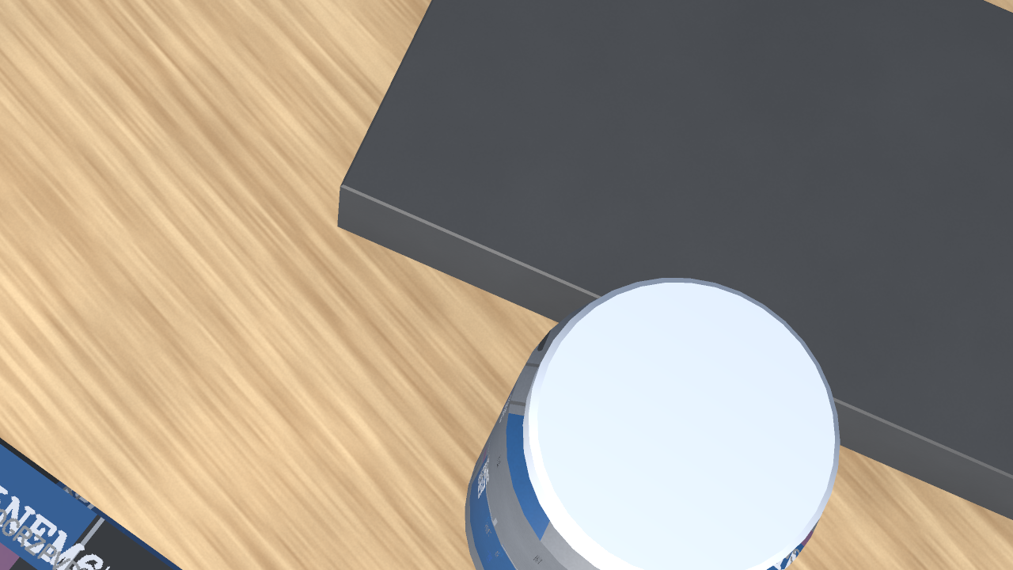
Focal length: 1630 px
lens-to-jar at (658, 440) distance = 0.417 meters
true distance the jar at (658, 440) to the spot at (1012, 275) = 0.196 meters
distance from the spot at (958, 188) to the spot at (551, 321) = 0.148 meters
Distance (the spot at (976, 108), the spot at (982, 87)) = 0.009 meters
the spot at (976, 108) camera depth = 0.573 meters
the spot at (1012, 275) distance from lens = 0.554 meters
